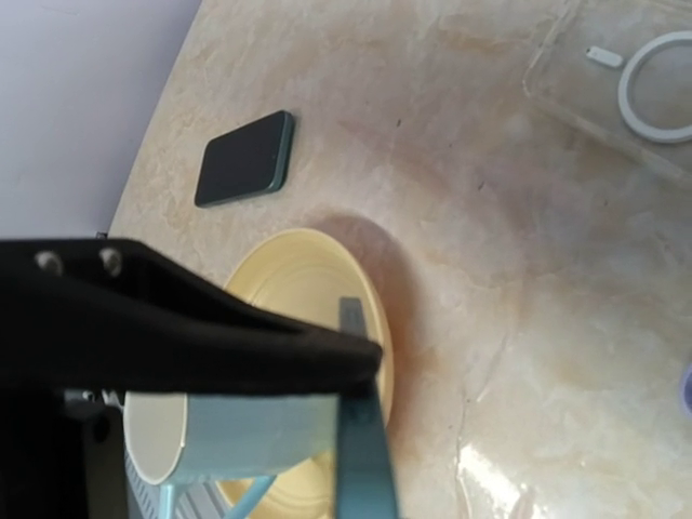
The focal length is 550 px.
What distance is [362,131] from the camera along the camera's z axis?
1.243 feet

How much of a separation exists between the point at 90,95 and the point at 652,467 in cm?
76.0

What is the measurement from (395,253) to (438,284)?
0.040m

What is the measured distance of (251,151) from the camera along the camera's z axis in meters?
0.473

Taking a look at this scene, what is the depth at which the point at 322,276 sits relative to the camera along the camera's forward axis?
367 mm

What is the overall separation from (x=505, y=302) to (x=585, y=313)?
43mm

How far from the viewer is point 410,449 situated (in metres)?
0.294

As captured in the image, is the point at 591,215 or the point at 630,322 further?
the point at 591,215

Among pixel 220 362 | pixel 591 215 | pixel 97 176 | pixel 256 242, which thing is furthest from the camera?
pixel 97 176

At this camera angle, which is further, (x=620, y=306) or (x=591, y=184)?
(x=591, y=184)

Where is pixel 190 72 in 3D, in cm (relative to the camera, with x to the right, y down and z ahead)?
(-18.5, -23.1, 64.9)

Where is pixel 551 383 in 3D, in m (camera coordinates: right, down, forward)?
(0.097, 0.057, 0.241)

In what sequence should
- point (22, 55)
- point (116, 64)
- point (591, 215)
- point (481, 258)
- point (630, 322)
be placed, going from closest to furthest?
point (630, 322), point (591, 215), point (481, 258), point (22, 55), point (116, 64)

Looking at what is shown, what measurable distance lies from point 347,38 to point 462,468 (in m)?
0.323

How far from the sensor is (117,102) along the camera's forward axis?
732mm

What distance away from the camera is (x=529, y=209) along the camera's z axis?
26.9cm

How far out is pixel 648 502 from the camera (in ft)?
0.646

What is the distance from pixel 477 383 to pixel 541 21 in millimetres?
201

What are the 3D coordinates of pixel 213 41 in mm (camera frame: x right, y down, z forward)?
(-151, -259, 620)

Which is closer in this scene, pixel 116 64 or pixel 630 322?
pixel 630 322

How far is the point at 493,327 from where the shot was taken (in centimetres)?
27.1

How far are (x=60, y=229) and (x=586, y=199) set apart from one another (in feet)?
2.430

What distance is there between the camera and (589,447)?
22.1 centimetres
